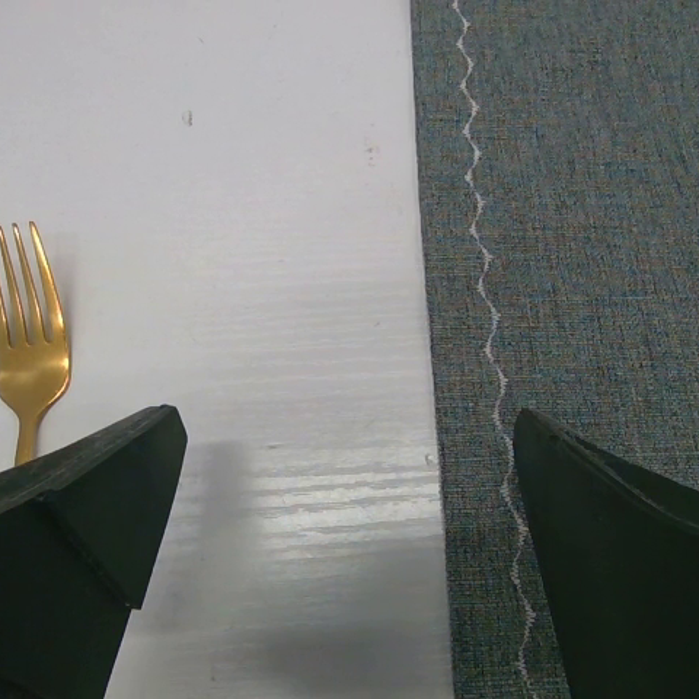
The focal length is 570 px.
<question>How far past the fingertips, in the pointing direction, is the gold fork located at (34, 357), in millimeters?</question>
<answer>~35 mm.</answer>
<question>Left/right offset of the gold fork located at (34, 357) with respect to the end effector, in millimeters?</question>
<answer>Left: 105 mm.</answer>
